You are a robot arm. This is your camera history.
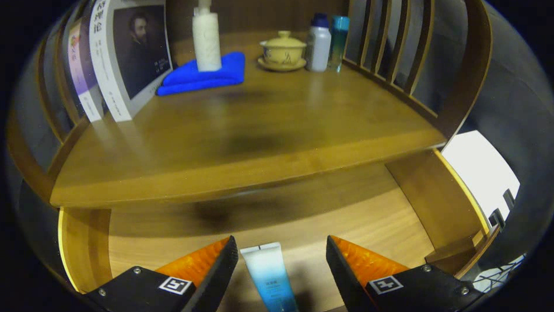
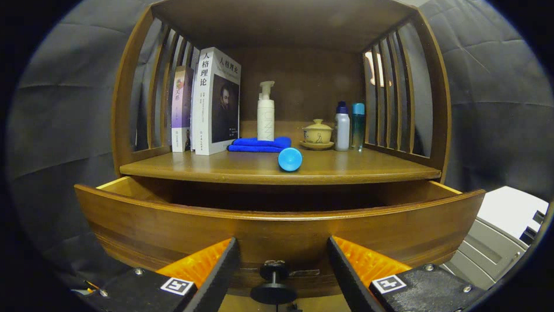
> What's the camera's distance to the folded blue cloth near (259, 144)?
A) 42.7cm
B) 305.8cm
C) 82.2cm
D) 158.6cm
A)
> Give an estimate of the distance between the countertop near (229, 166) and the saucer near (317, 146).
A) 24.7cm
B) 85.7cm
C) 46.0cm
A)
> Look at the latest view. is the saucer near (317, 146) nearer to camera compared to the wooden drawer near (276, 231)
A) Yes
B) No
B)
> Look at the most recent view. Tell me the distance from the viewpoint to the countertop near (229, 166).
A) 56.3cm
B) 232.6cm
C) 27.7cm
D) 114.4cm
C)
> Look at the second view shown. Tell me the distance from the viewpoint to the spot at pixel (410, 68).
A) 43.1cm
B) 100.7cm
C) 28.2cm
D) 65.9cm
C)
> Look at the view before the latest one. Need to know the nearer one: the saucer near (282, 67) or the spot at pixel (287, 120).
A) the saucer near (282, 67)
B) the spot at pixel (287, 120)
B)
